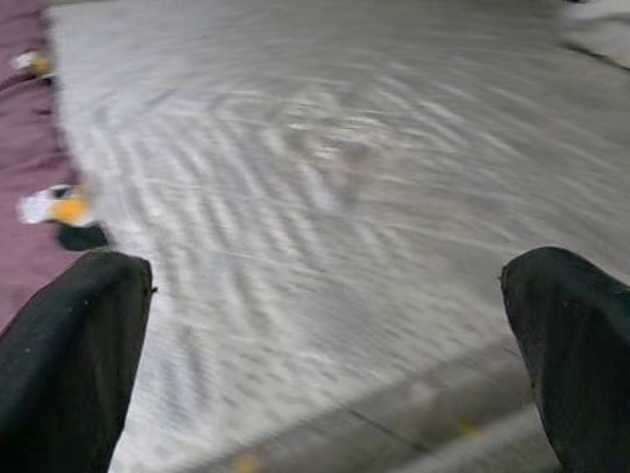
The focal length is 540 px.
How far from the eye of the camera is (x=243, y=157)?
2.221 ft

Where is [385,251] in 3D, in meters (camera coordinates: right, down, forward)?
(0.069, 0.014, 0.532)

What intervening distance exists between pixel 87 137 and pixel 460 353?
21.75 inches

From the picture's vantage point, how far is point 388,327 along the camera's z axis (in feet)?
1.478

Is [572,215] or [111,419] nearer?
[111,419]

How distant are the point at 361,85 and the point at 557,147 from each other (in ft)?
1.028

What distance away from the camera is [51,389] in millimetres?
61

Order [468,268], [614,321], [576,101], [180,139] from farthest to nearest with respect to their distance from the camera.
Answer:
[576,101] > [180,139] > [468,268] > [614,321]

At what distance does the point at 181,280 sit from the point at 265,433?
17.9 cm

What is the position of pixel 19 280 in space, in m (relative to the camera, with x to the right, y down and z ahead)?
(-0.250, 0.037, 0.444)

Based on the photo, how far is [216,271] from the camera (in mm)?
502

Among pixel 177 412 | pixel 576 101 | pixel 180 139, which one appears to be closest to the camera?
pixel 177 412

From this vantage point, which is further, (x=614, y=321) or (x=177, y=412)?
(x=177, y=412)

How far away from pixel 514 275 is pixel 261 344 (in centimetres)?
34.7

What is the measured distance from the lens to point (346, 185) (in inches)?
24.65

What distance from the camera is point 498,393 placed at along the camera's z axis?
1.398 feet

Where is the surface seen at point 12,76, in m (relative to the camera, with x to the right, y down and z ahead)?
(-0.462, -0.244, 0.801)

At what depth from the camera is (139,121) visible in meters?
0.752

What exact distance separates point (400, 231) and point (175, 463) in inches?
12.43

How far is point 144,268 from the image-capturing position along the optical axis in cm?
9.4

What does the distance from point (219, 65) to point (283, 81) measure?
0.450 ft

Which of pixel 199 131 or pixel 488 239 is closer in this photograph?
pixel 488 239

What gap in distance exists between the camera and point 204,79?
2.901ft
